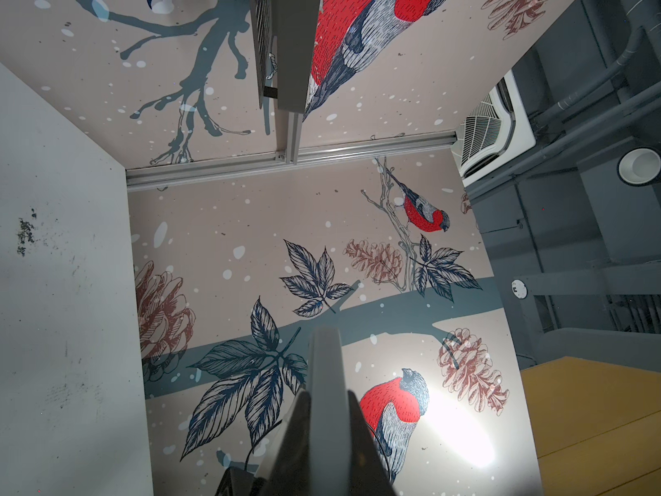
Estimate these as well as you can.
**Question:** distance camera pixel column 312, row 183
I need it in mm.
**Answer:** It's about 803 millimeters away.

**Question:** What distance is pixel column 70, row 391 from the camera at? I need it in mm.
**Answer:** That's 397 millimeters.

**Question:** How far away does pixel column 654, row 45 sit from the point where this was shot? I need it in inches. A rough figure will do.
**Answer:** Looks like 52 inches.

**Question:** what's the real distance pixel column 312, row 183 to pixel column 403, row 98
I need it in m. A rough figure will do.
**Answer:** Around 0.31 meters, point to point.

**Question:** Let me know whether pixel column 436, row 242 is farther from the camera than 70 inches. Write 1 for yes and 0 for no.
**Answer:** 0

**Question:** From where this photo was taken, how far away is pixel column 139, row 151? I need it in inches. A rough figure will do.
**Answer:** 25 inches.

